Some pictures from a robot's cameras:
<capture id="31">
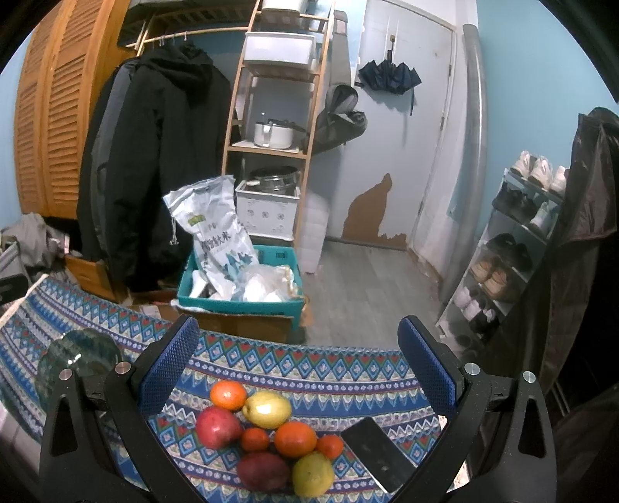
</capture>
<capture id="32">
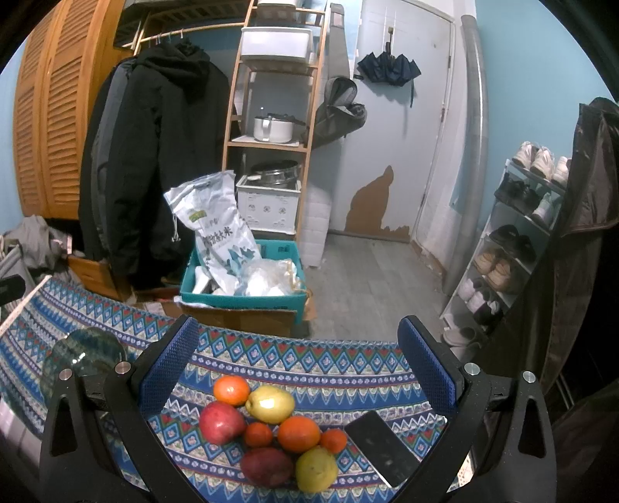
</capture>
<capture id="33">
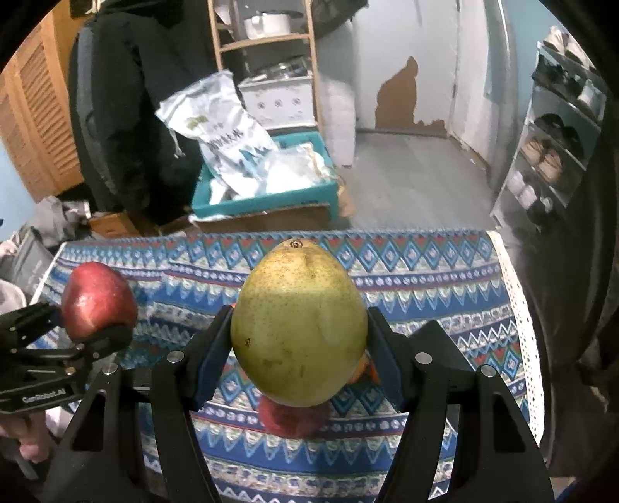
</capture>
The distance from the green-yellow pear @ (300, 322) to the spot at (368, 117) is 1656 millimetres.
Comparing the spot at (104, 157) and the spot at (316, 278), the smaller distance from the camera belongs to the spot at (316, 278).
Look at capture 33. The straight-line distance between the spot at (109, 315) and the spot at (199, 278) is 244 millimetres.
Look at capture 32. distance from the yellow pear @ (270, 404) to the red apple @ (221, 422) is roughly 84 millimetres
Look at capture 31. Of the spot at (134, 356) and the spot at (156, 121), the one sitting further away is the spot at (156, 121).
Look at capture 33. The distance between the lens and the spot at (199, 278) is 364 millimetres.
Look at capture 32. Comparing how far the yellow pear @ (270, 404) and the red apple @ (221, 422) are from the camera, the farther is the yellow pear.
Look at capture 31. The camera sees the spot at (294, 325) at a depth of 681 millimetres.
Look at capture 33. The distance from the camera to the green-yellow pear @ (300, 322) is 84 millimetres.
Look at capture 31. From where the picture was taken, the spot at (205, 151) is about 725 millimetres away.
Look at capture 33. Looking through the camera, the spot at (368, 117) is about 1379 millimetres away.
